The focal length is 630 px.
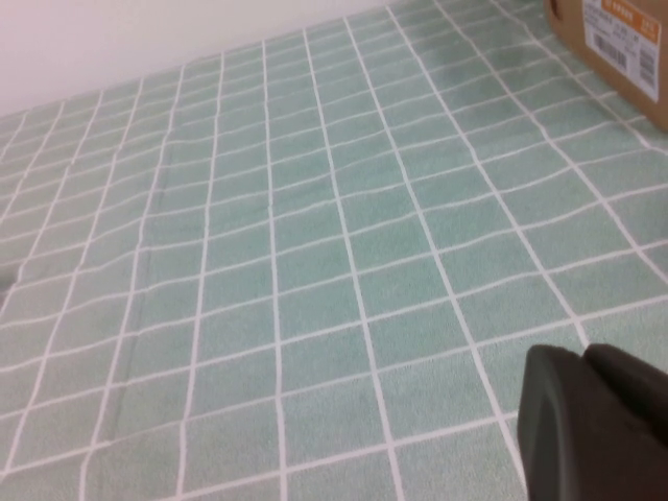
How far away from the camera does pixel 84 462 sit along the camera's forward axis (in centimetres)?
30.9

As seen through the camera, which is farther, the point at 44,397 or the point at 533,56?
the point at 533,56

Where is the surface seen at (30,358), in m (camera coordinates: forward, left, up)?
(0.385, 0.181, -0.060)

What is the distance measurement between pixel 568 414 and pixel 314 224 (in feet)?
1.118

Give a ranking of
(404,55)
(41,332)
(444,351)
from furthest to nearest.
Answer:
(404,55), (41,332), (444,351)

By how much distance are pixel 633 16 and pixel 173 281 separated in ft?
1.076

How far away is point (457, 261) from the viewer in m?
0.349

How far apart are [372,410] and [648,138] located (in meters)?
0.248

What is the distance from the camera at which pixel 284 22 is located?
28.72 inches

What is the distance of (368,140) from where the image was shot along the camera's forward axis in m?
0.483

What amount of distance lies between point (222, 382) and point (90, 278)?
0.543 feet

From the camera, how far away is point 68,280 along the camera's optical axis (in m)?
0.443

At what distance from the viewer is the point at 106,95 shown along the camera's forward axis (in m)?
0.737

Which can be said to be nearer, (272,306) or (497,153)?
(272,306)

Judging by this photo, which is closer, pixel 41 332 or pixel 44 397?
pixel 44 397

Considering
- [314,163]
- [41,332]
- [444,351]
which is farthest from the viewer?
[314,163]

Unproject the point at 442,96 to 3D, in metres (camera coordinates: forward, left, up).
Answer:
(0.507, -0.090, 0.131)

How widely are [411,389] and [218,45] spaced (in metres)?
0.572

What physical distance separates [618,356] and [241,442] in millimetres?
220

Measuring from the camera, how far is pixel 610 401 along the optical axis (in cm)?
8.5

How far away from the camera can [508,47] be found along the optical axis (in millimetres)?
541

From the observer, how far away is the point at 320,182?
0.456m

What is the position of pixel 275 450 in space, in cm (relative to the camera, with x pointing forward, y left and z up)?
(28.4, 2.5, -8.6)
